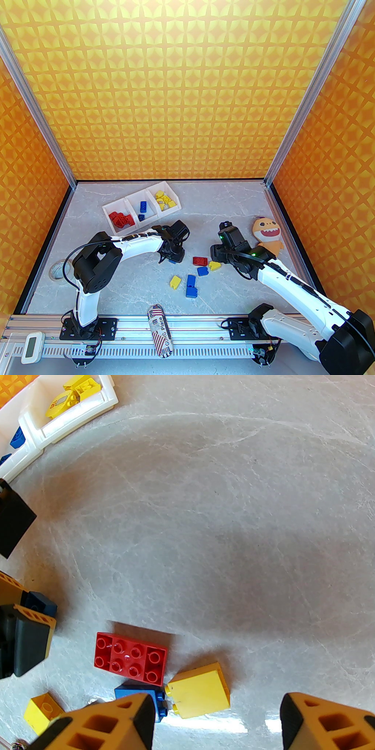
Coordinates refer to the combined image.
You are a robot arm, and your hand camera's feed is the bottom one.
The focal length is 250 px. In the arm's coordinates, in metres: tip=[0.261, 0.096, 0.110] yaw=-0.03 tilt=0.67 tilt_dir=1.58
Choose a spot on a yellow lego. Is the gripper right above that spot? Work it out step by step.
Yellow lego: at (199, 689)
Where the gripper would land: (218, 660)
Offset right in the image ≈ -0.013 m
Offset up in the image ≈ -0.018 m
Image right, in the arm's axes = (cos(yaw), sin(yaw)) = (cos(-0.03), sin(-0.03)) = (1.000, -0.030)
Image up, in the arm's axes = (-sin(yaw), cos(yaw)) = (0.030, 1.000)
Move = offset right * image right + offset up * image up = -0.013 * (1.000, -0.030) + (-0.018) * (0.030, 1.000) = (-0.014, -0.018) m
New position = tip + move = (0.261, 0.096) + (-0.014, -0.018) = (0.247, 0.078) m
Length of the move = sqrt((-0.014)^2 + (-0.018)^2) = 0.023 m
Lined up (within 0.02 m)? 0.023 >= 0.02, so no
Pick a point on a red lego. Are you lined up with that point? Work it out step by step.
Red lego: at (130, 658)
Where the gripper would land: (218, 660)
Offset right in the image ≈ -0.070 m
Offset up in the image ≈ 0.001 m
Image right, in the arm's axes = (cos(yaw), sin(yaw)) = (cos(-0.03), sin(-0.03)) = (1.000, -0.030)
Image up, in the arm's axes = (-sin(yaw), cos(yaw)) = (0.030, 1.000)
Move = offset right * image right + offset up * image up = -0.070 * (1.000, -0.030) + 0.001 * (0.030, 1.000) = (-0.070, 0.003) m
New position = tip + move = (0.261, 0.096) + (-0.070, 0.003) = (0.191, 0.099) m
Length of the move = sqrt((-0.070)^2 + 0.003^2) = 0.070 m
Lined up (within 0.02 m)? 0.070 >= 0.02, so no
